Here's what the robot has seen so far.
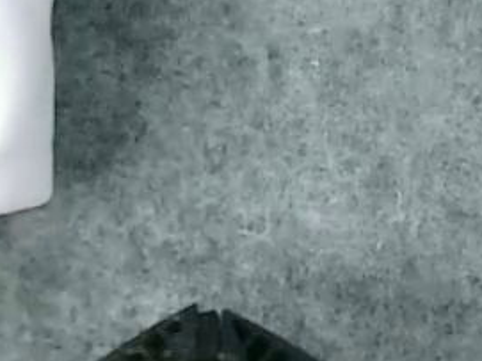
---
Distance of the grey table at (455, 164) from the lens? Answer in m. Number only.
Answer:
0.143
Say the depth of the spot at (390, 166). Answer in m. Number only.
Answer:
0.143
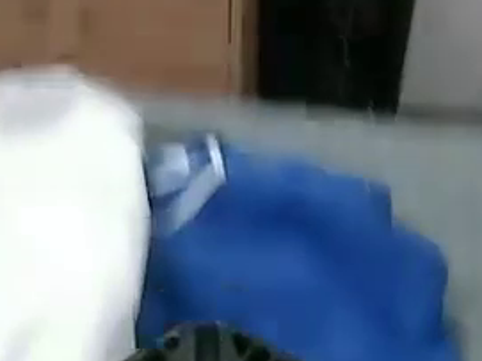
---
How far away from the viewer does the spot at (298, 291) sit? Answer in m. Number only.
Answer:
0.337
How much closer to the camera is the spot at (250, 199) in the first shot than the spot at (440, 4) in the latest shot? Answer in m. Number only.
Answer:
1.210
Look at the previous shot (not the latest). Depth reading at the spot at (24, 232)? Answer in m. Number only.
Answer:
0.145
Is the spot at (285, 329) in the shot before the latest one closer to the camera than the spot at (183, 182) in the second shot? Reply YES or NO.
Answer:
YES
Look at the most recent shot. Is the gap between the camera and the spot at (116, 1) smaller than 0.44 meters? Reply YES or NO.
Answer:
NO
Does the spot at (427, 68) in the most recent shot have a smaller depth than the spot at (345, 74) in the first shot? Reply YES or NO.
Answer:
NO
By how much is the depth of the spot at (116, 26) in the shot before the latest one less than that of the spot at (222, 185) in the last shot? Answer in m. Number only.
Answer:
0.191
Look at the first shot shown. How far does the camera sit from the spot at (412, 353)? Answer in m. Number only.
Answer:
0.138
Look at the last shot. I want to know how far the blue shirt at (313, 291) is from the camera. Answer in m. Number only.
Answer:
0.338
